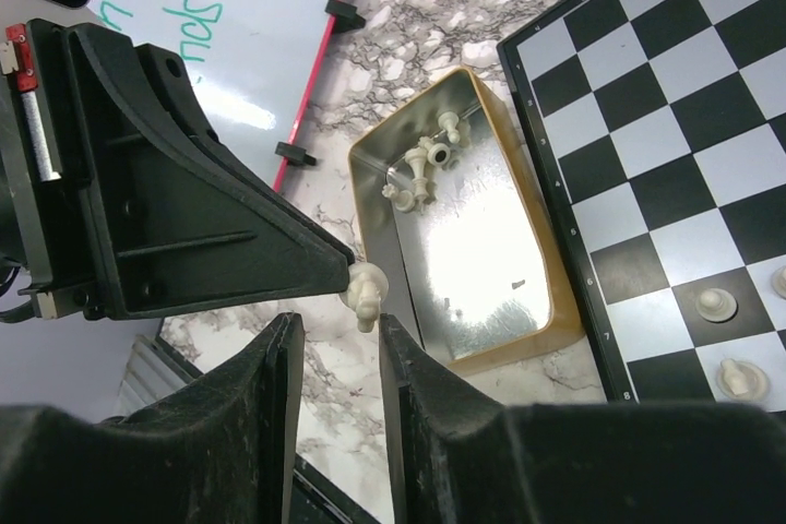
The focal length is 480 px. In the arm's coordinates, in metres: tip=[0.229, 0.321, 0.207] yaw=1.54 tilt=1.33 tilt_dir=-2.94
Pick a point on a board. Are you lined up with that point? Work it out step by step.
Board: pixel (664, 86)
Going straight down, the gripper lands at: (569, 378)
Gap right in the image ≈ 0.086 m
Gap up in the image ≈ 0.148 m
Image right, in the arm's axes = (cos(yaw), sin(yaw)) = (cos(1.54), sin(1.54)) = (0.031, 1.000)
Image up, in the arm's axes = (-sin(yaw), cos(yaw)) = (-1.000, 0.031)
Move = gap right × image right + gap up × image up = 0.086 × (0.031, 1.000) + 0.148 × (-1.000, 0.031) = (-0.145, 0.091) m
Goal = tip + move = (0.229, 0.321) + (-0.145, 0.091) = (0.084, 0.412) m
Length of the move = √((-0.145)² + 0.091²) = 0.171 m
Lined up (within 0.02 m)? 0.171 ≥ 0.02, so no
